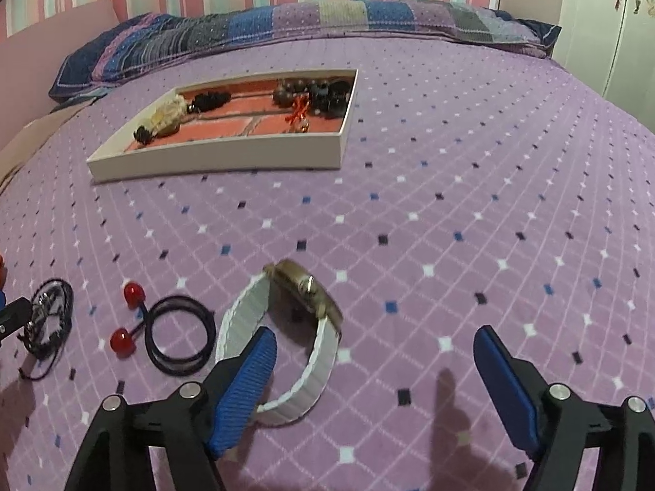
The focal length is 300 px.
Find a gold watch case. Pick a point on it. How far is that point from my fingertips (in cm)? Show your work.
Where the fingertips would meet: at (373, 335), depth ≈ 12.9 cm
Gold watch case: at (287, 273), depth ≈ 13.1 cm
Ahead = object depth − fingertip depth = 13.1 − 12.9 = 0.2 cm
Right of the fingertips ≈ -3.9 cm
Down from the fingertips ≈ -2.7 cm
Distance = √(ahead² + right² + down²) = √(0.2² + (-3.9)² + (-2.7)²) = 4.7 cm
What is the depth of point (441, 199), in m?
0.233
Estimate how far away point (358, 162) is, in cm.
26.8
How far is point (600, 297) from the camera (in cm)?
16.7
